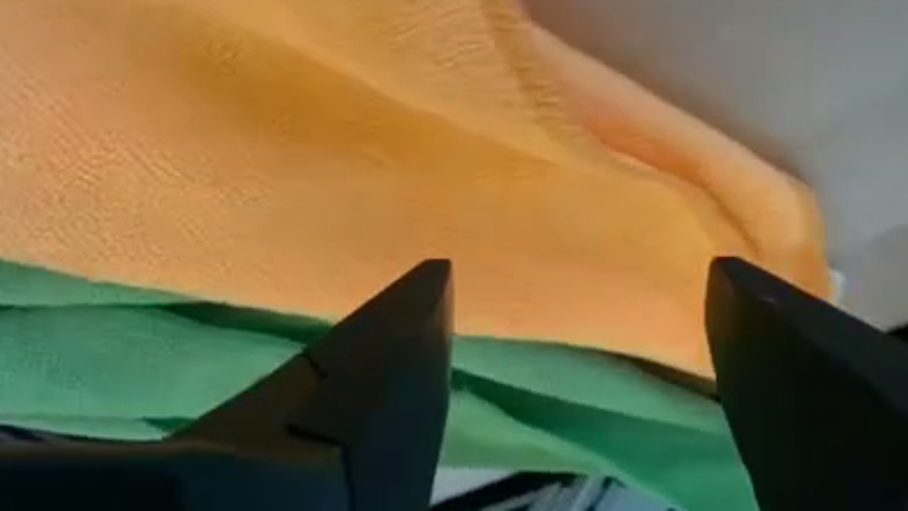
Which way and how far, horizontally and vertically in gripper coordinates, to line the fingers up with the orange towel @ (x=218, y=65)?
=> Left 67 millimetres / up 23 millimetres
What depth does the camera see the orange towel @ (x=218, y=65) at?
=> 149 millimetres
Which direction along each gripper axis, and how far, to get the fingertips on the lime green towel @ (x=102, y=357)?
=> Left 120 millimetres / down 63 millimetres / forward 77 millimetres
